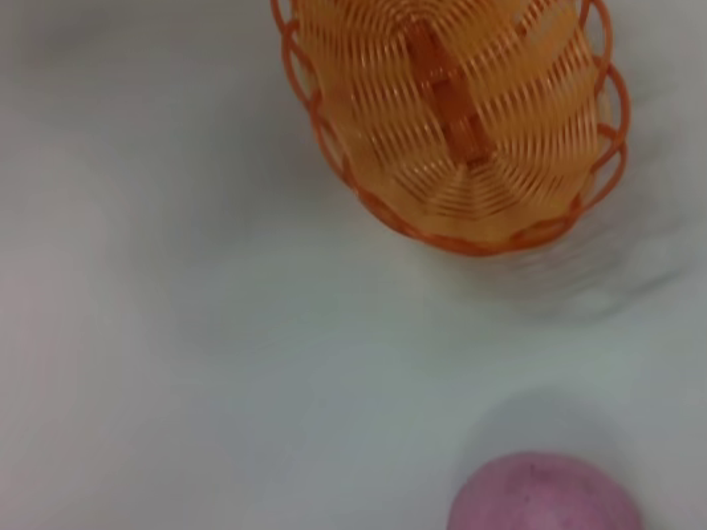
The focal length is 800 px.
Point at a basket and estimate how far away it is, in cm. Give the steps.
Location: (455, 92)
Endpoints: (309, 114), (629, 114)
Apparent span = 629 - 309 = 320 px
Actual span ≈ 13.5 cm
Depth = focal length * actual span / apparent span = 800 * 13.5 / 320 = 33.8 cm
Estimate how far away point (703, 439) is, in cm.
30.5
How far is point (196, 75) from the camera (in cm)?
35.9
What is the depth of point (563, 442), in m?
0.305
